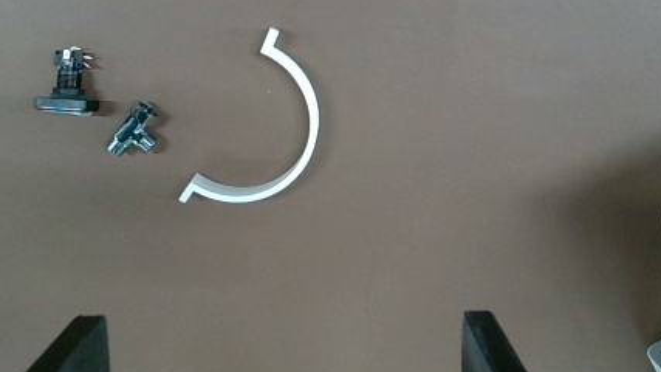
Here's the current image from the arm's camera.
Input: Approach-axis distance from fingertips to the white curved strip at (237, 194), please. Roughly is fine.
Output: 43 cm
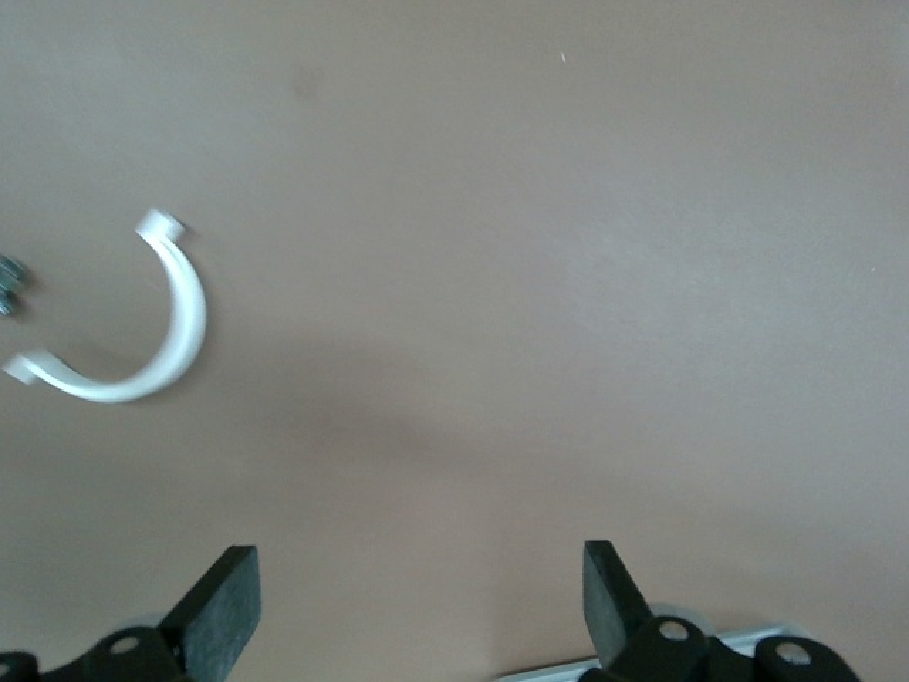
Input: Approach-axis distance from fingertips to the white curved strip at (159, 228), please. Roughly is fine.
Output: 33 cm
